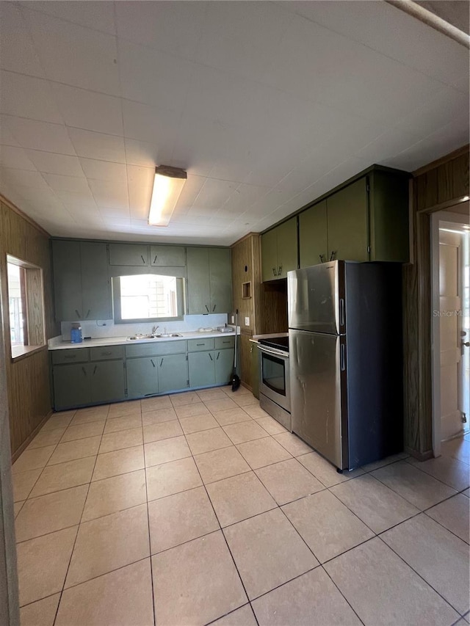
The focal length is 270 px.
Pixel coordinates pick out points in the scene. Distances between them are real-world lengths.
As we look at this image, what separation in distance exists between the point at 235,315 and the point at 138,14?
3748mm

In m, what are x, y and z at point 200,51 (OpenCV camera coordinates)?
(-0.14, -1.10, 1.15)

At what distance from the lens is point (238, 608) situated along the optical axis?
129cm

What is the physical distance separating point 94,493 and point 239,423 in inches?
58.8

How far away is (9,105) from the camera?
1388mm

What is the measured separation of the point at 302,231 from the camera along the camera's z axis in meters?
2.97

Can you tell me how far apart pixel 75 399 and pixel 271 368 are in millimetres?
2573

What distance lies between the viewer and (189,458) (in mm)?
2412

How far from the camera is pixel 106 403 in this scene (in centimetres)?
374

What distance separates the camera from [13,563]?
2.59 ft

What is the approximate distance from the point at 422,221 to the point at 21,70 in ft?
8.85

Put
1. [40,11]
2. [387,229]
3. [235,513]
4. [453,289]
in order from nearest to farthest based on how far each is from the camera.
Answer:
[40,11] < [235,513] < [387,229] < [453,289]

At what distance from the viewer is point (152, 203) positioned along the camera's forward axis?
8.24 feet

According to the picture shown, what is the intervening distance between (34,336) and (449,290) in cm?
448

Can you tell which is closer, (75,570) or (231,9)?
(231,9)

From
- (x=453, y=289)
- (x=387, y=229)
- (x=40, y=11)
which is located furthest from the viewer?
(x=453, y=289)

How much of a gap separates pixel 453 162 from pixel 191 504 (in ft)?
10.0

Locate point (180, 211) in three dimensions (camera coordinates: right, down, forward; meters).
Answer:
(-0.59, -1.09, 2.93)

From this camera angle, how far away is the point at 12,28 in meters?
1.05

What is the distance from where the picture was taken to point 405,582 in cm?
137

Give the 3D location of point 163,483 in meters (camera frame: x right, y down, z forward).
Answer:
(-0.55, 1.31, 2.11)

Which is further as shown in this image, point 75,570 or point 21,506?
point 21,506

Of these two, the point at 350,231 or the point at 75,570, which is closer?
the point at 75,570
